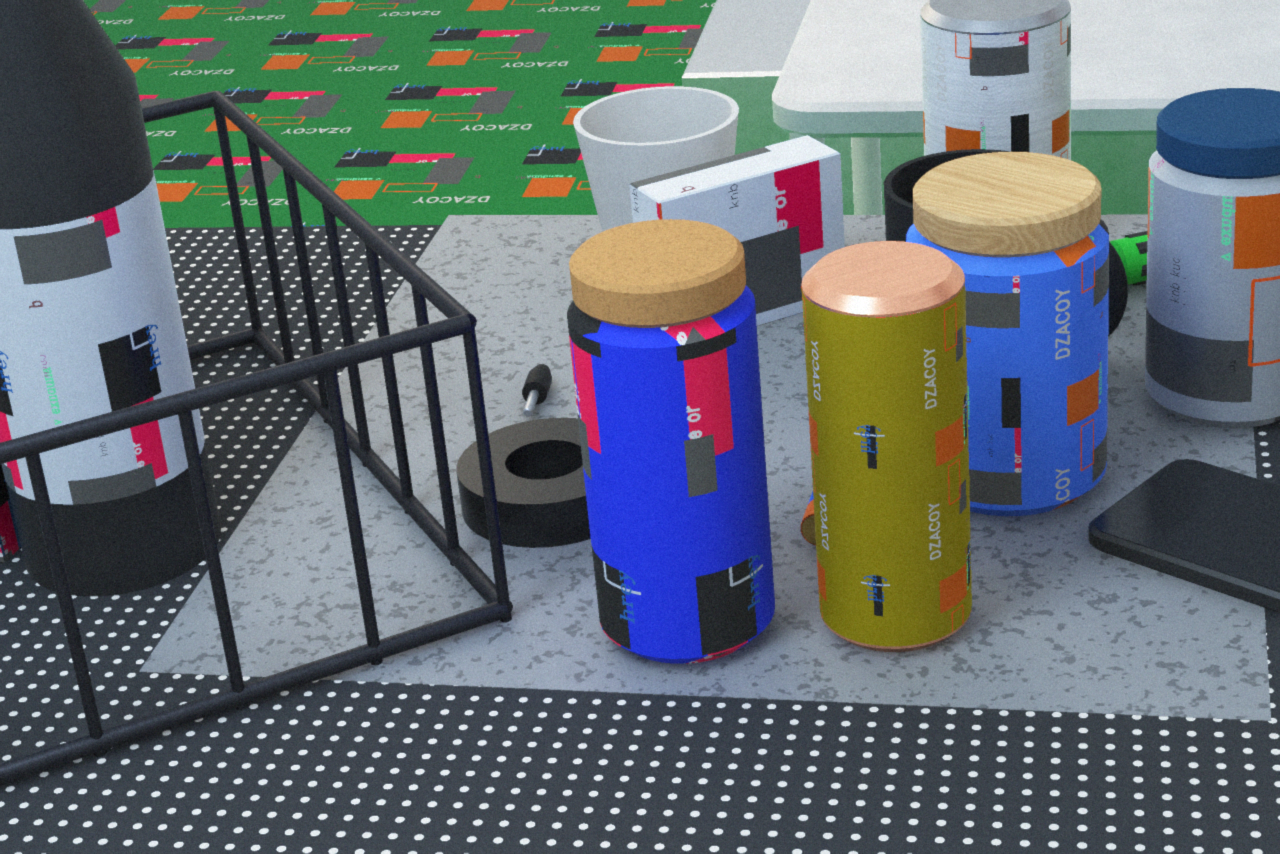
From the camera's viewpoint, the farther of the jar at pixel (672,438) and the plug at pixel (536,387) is the plug.
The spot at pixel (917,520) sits 784 millimeters from the camera.
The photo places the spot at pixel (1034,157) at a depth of 878 millimeters.
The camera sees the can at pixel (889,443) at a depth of 769 millimeters.
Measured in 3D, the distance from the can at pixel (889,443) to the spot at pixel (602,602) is 120 millimeters.
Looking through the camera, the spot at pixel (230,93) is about 3446 millimeters away.
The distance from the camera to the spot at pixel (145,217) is 847 millimeters.
